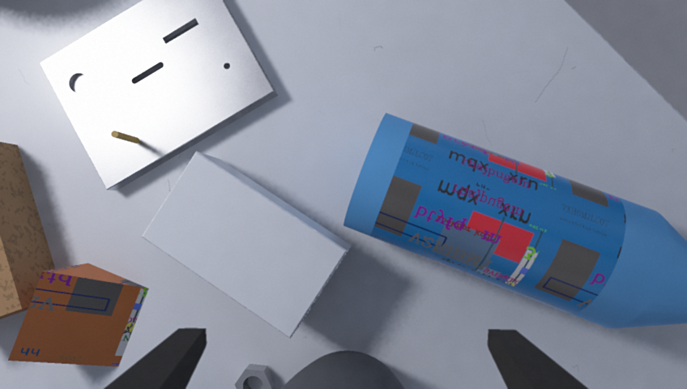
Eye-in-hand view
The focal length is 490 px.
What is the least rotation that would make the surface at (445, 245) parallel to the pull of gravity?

46°.

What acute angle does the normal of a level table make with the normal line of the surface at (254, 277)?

0°.

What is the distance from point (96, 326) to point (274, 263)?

12 centimetres.

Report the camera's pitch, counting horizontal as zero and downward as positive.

85°.

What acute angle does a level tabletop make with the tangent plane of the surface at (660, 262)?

11°.

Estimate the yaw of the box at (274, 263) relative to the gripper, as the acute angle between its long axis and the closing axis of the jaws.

33°.

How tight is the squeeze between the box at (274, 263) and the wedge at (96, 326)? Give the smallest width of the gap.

4 centimetres.

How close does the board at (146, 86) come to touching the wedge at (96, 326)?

5 centimetres.

